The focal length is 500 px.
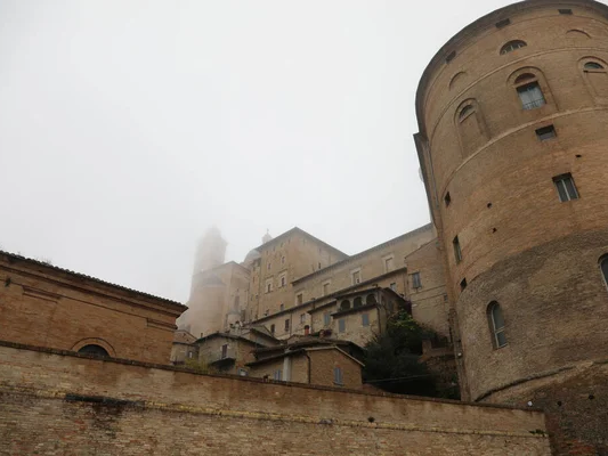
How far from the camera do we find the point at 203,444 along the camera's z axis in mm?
9876

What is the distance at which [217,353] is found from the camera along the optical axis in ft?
99.9

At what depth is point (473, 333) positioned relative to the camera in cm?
1598

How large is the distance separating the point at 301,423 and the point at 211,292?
5143cm

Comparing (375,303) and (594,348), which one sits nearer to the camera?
(594,348)

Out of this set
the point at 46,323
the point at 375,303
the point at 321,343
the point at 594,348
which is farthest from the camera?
the point at 375,303

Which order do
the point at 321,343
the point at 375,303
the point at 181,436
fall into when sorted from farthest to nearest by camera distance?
the point at 375,303 → the point at 321,343 → the point at 181,436

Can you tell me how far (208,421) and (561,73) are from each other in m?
16.7

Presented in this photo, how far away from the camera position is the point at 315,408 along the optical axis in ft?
36.3

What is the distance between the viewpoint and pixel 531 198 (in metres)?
15.7

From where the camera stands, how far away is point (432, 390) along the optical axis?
74.0 feet

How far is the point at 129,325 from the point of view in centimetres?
1715

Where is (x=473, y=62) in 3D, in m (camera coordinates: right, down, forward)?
(6.98, -6.81, 20.18)

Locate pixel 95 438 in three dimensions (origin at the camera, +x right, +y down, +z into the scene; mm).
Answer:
(-3835, 3871, 9222)

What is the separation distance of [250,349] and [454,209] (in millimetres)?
16928

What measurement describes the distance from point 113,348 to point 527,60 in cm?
1803

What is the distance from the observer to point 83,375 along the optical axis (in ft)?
32.0

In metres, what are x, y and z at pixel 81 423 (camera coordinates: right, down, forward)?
(-4.10, 3.61, 9.27)

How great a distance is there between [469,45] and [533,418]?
15.0 meters

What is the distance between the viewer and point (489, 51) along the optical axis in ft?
65.0

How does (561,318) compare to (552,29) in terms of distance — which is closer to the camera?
(561,318)

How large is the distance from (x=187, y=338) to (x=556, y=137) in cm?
3118
